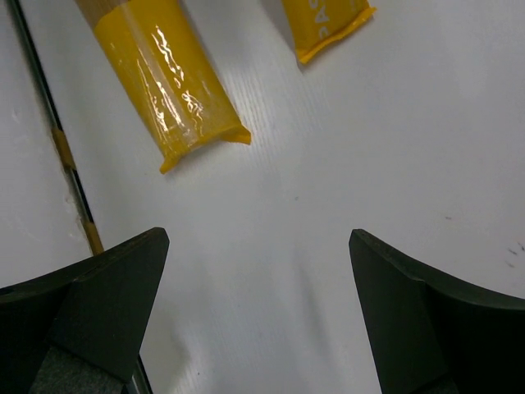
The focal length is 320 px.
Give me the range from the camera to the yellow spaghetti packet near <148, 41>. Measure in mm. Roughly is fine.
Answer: 283 millimeters
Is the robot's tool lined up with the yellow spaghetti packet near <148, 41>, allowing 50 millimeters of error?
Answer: no
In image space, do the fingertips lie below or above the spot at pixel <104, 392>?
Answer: above
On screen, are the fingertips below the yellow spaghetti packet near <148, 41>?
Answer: yes
